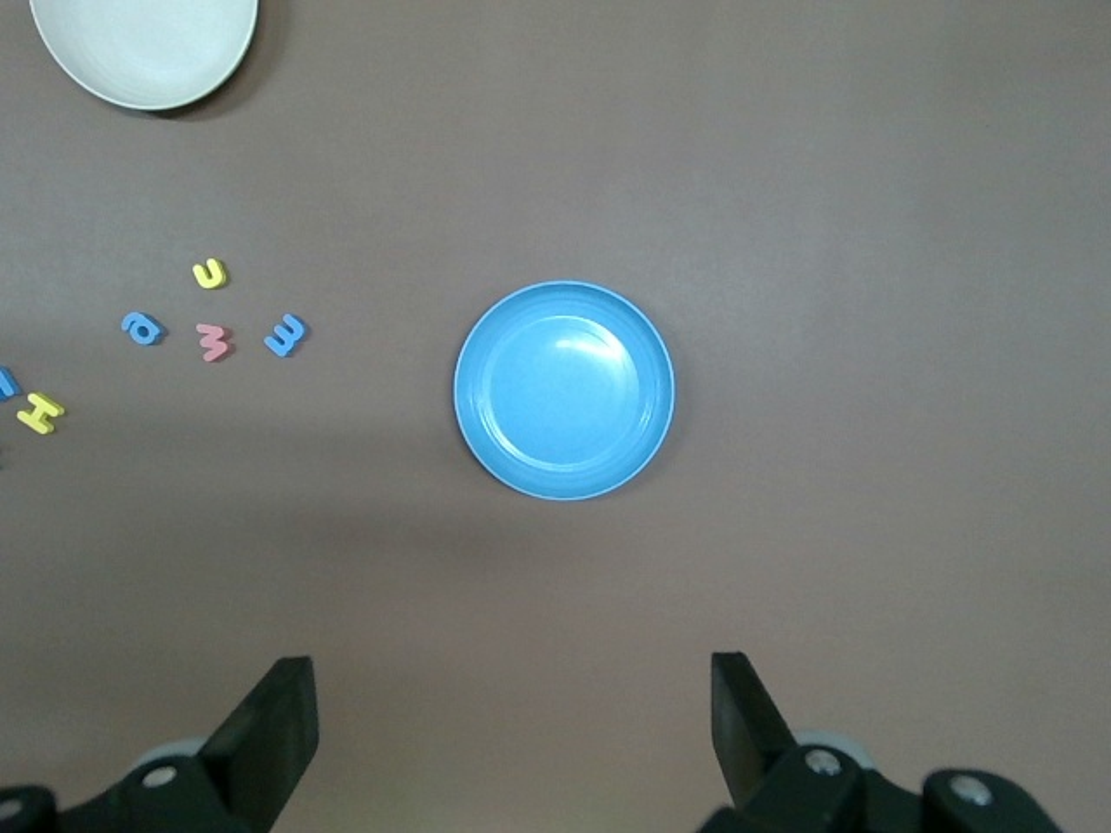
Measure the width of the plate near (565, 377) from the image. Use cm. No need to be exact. 20
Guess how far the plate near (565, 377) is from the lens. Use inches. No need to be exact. 24
